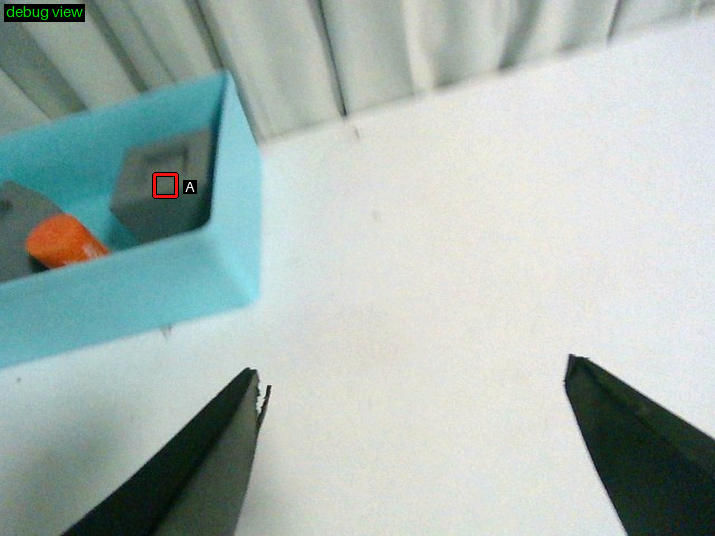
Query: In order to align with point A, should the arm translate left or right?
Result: Left
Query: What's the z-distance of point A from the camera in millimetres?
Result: 388 mm
